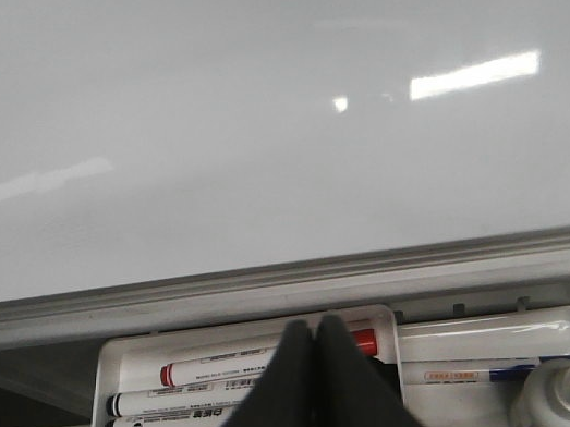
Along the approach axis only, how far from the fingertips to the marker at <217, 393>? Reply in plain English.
Looking down the gripper's axis, the fingertips are behind the marker at <217, 393> by 0.178 m.
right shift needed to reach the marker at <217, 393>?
no
